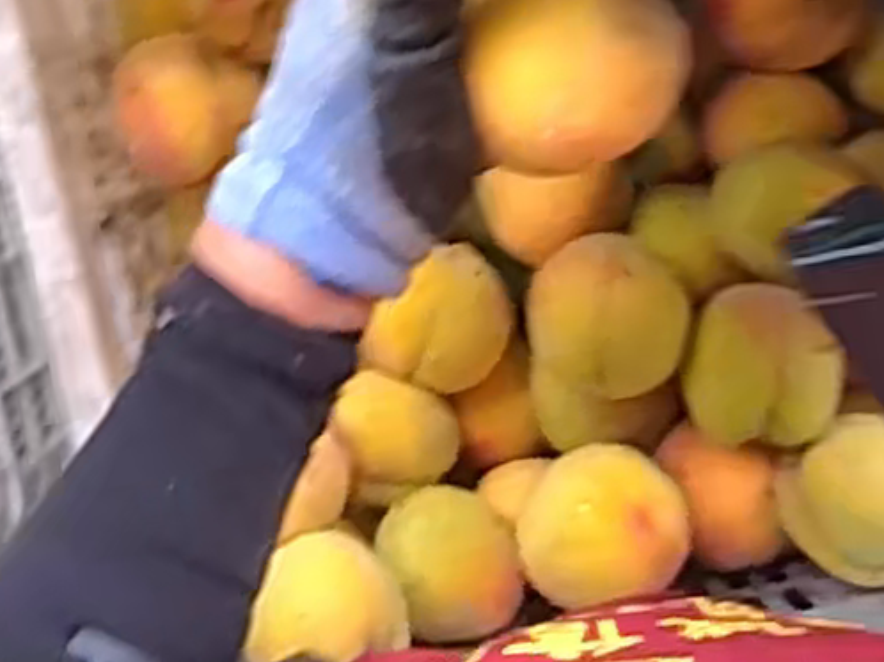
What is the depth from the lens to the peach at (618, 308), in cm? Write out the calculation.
Edges: (608, 233), (608, 404)
True span parallel to the image plane ≈ 7.0 cm
Span in the image = 404 − 233 = 171 px
Focal length ≈ 1310 px
Distance = focal length × true span ÷ span in the image = 1310 × 7.0 ÷ 171 = 53.6 cm
